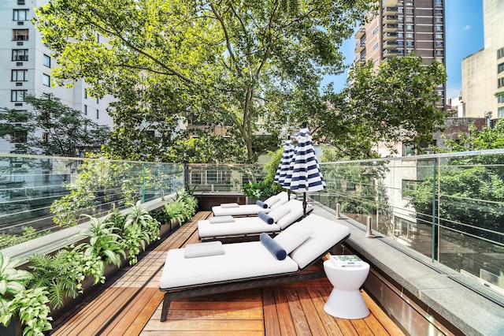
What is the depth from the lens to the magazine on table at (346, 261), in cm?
271.0
